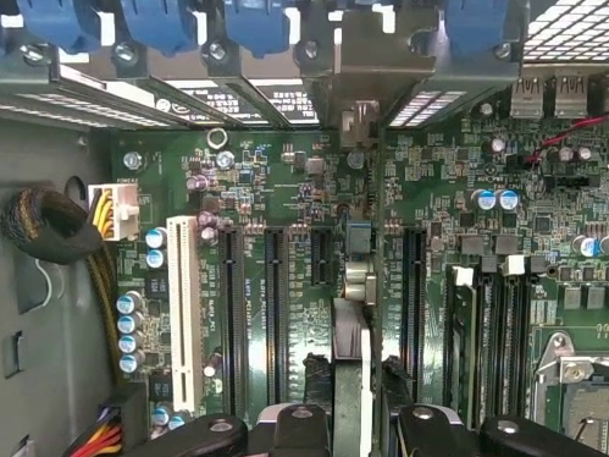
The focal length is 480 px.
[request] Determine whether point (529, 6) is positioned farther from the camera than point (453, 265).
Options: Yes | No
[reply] No
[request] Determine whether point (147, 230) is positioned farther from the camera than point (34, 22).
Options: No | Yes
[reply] Yes
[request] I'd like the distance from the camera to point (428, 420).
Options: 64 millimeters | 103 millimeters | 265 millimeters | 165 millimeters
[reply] 103 millimeters
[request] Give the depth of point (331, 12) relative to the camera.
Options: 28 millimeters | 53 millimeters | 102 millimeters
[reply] 102 millimeters
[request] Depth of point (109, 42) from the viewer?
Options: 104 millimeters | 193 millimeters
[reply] 104 millimeters
